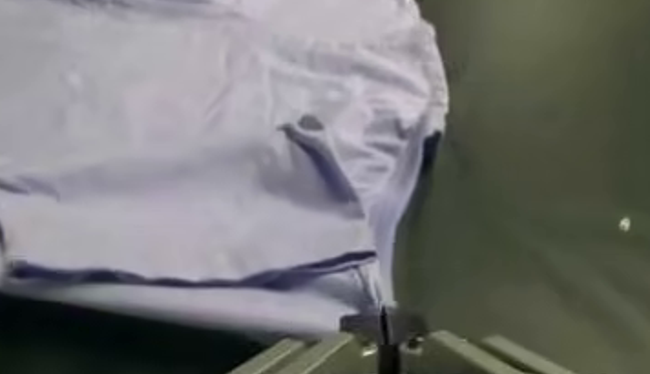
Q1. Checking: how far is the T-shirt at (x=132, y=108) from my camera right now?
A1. Approx. 34.9 cm

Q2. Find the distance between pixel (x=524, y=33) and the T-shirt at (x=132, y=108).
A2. Approx. 28.3 cm

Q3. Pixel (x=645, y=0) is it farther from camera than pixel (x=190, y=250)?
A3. Yes

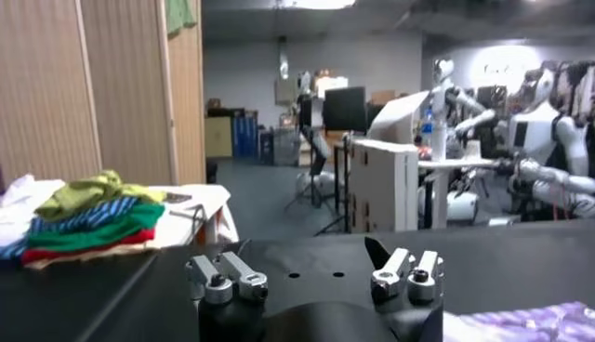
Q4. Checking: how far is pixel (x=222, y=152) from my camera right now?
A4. Approx. 819.0 cm

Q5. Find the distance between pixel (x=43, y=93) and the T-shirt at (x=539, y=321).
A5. Approx. 243.6 cm

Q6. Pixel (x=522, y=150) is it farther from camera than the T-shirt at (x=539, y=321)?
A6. Yes

